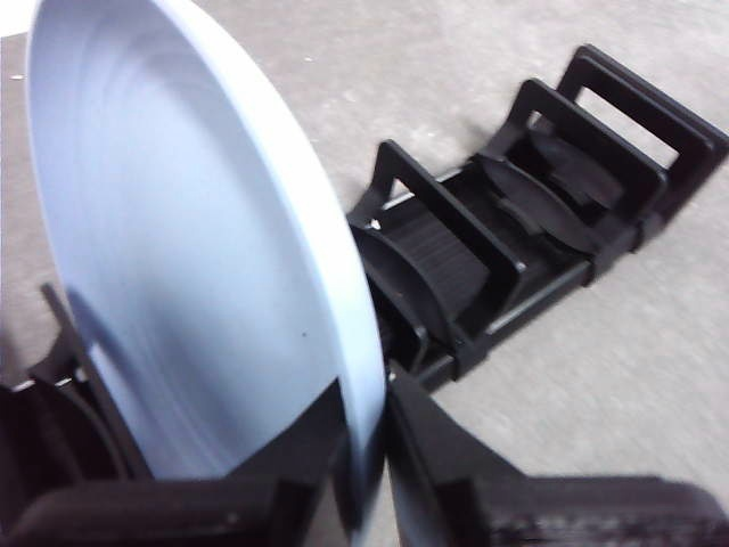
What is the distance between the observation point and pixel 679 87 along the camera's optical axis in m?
0.479

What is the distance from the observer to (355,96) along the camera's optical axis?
1.396ft

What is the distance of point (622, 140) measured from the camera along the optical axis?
0.300 meters

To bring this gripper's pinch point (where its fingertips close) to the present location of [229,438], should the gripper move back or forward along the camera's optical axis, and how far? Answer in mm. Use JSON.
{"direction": "forward", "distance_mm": 41}

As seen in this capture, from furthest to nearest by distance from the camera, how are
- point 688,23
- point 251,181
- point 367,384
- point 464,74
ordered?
1. point 688,23
2. point 464,74
3. point 251,181
4. point 367,384

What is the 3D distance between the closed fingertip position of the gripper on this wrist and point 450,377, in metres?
0.157

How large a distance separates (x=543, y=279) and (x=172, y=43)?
0.247 meters

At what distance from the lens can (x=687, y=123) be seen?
31.5cm

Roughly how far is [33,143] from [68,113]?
2.8cm

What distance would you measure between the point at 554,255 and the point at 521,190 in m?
0.053

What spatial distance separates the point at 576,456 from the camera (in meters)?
0.267

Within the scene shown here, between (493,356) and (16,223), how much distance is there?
0.977 ft

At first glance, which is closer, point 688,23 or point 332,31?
point 332,31

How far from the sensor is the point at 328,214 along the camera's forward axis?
0.290 ft

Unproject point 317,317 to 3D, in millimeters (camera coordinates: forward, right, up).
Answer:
(125, -14, -10)

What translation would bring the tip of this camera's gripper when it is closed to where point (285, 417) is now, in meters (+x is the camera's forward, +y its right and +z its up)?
(0.014, -0.025, -0.014)

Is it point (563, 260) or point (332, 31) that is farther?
point (332, 31)

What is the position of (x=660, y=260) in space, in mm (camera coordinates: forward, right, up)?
(352, 194, 9)

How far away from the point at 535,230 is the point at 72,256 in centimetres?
26.1

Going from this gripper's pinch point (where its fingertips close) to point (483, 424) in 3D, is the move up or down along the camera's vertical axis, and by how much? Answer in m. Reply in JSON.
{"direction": "down", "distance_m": 0.052}

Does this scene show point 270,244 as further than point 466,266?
No

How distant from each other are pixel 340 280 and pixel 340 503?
38 millimetres

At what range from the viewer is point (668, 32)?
1.760 ft

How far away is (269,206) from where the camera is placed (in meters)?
0.123

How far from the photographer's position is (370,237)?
0.290 metres

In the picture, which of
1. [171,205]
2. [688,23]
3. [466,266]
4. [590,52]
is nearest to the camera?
[171,205]

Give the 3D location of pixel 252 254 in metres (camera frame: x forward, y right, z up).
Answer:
(0.136, -0.032, 0.005)
